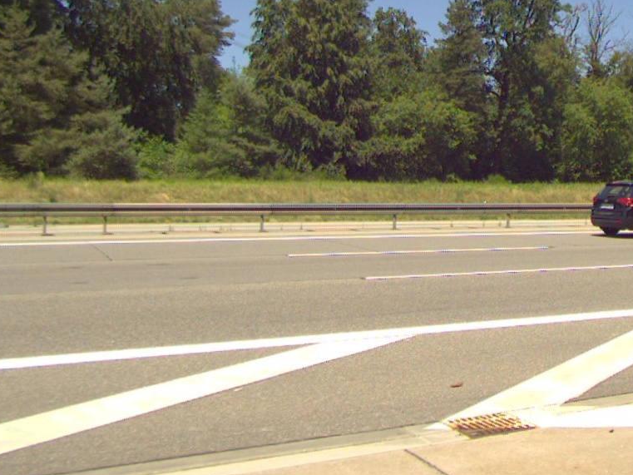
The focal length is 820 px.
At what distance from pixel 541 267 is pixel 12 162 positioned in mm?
52606

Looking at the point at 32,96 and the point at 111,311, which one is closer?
the point at 111,311

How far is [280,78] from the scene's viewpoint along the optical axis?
6796cm

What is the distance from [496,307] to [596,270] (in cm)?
402

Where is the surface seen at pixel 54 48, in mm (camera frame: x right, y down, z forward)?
(-17812, -12607, 58780)

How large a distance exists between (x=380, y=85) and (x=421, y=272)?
62590 mm

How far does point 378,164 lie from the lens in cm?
7039

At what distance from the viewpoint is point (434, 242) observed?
17232mm

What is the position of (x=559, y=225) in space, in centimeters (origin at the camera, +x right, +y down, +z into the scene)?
(593, -28, 1948)

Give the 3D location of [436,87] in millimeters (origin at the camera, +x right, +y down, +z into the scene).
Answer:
(10708, -12825, 71734)

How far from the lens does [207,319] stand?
859 centimetres

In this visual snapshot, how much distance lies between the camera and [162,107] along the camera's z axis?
76.7 m

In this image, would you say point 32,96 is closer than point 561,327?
No

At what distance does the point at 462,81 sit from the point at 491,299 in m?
65.2

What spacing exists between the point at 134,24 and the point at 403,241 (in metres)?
58.3

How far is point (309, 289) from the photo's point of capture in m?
10.5

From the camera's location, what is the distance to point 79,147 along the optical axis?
183ft

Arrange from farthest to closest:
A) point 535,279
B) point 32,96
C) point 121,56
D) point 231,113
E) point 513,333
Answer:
point 121,56, point 231,113, point 32,96, point 535,279, point 513,333

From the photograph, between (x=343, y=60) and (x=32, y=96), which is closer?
(x=32, y=96)

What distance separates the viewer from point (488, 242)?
680 inches

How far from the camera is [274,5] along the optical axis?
7271 cm

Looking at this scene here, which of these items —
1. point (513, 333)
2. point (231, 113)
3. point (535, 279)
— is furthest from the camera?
point (231, 113)

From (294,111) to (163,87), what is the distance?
15314 mm
